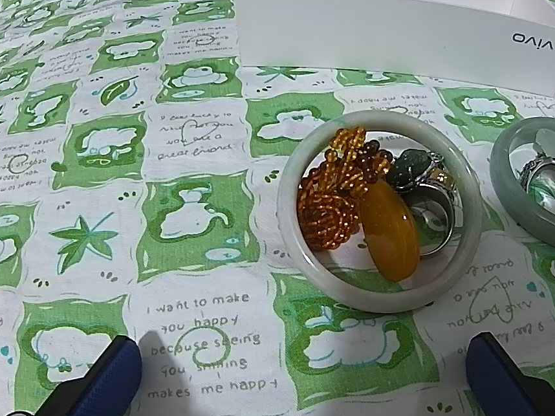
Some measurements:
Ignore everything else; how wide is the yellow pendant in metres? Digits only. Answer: 0.016
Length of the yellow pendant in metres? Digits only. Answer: 0.031
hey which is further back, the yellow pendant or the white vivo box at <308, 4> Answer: white vivo box
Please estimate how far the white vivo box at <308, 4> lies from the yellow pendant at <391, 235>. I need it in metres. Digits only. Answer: 0.125
